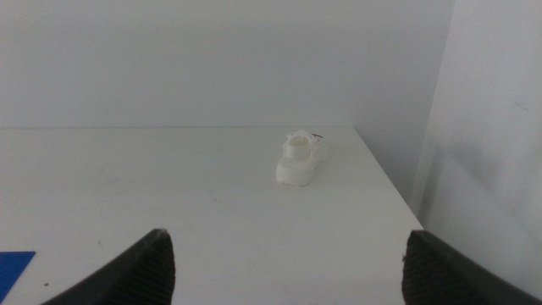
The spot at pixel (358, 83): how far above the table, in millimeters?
78 millimeters
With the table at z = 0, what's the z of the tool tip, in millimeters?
172 millimeters
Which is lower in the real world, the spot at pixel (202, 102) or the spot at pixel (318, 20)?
The spot at pixel (202, 102)
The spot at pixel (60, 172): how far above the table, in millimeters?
0 millimeters
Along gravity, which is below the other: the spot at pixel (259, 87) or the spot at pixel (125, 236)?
The spot at pixel (125, 236)
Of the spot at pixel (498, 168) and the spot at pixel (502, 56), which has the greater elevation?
The spot at pixel (502, 56)
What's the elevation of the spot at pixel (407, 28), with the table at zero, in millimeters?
167 millimeters
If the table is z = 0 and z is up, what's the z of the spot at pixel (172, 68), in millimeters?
101 millimeters
